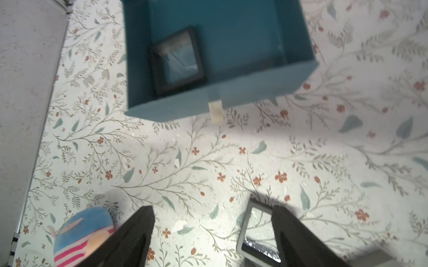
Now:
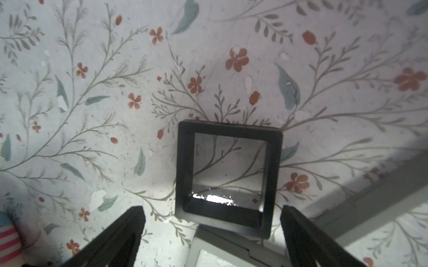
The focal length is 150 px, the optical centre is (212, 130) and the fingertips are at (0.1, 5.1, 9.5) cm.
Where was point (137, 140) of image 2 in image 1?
[216, 198]
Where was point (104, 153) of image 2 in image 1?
[194, 199]
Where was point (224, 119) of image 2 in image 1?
[269, 203]
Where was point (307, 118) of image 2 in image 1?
[312, 217]
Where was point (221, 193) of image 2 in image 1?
[261, 245]
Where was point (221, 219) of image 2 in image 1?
[259, 259]
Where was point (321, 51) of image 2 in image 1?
[322, 187]
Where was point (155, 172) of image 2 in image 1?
[222, 220]
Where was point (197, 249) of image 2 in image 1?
out of view
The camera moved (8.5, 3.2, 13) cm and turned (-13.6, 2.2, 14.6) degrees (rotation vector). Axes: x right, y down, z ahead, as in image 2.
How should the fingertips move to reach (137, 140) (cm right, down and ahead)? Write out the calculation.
Match in image 1: (216, 198)
Lens distortion: small
Corrected for the turn = (216, 198) rotated by (13.6, -2.2, -14.6) degrees = (222, 157)
Disparity in x = 222 − 137 = 85 px
Pixels from centre = 222 − 212 = 10 px
Depth = (focal length × move right − pixels from centre × move ahead) ÷ disparity = (150 × 8.5 − 10 × 13) ÷ 85 = (1275 − 130) ÷ 85 = 1145 ÷ 85 = 13.5 cm
Right of the camera = (x − centre x) × depth ÷ focal length = (137 − 212) × 13.5 ÷ 150 = -6.8 cm
Down from the camera = (y − centre y) × depth ÷ focal length = (140 − 130) × 13.5 ÷ 150 = 0.9 cm
From the fingertips = (right, down, depth) − fingertips = (-6.8, 0.9, 13.5) − (0.1, 5.1, 9.5) = (-6.9, -4.2, 4.0) cm
Between the fingers? no
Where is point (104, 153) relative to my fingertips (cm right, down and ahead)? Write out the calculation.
Match in image 1: (194, 199)
Lens distortion: small
Corrected for the turn = (194, 199) rotated by (13.6, -2.2, -14.6) degrees = (202, 163)
Disparity in x = 202 − 104 = 98 px
Pixels from centre = 202 − 212 = -10 px
Depth = (focal length × move right − pixels from centre × move ahead) ÷ disparity = (150 × 8.5 − (-10) × 13) ÷ 98 = (1275 − (-130)) ÷ 98 = 1405 ÷ 98 = 14.3 cm
Right of the camera = (x − centre x) × depth ÷ focal length = (104 − 212) × 14.3 ÷ 150 = -10.3 cm
Down from the camera = (y − centre y) × depth ÷ focal length = (153 − 130) × 14.3 ÷ 150 = 2.2 cm
From the fingertips = (right, down, depth) − fingertips = (-10.3, 2.2, 14.3) − (0.1, 5.1, 9.5) = (-10.4, -2.9, 4.8) cm
Between the fingers? no
